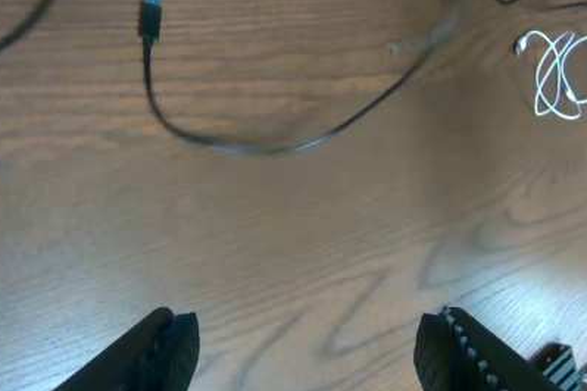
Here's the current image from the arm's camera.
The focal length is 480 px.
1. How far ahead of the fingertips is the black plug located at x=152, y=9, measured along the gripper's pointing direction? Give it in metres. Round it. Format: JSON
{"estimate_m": 0.33}
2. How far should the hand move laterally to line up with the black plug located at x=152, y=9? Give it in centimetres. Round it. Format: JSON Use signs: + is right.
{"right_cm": -13}
